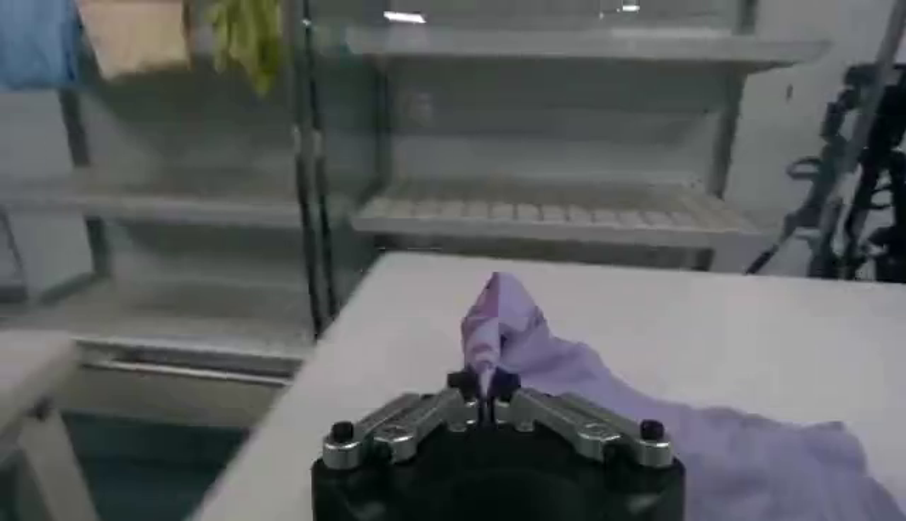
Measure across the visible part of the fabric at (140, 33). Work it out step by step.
Actual size ~ 19.8 cm
Edges: (91, 40), (185, 28)
Apparent size = sqrt((185 - 91)**2 + (40 - 28)**2) = 95 px
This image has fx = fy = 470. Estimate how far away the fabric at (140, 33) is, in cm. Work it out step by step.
Distance = focal length * actual size / apparent size = 470 * 19.8 / 95 = 98.0 cm
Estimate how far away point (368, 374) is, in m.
0.402
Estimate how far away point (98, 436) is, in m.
1.163
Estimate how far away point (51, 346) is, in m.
0.427
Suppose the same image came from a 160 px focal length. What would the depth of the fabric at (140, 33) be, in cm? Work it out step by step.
Distance = focal length * actual size / apparent size = 160 * 19.8 / 95 = 33.3 cm
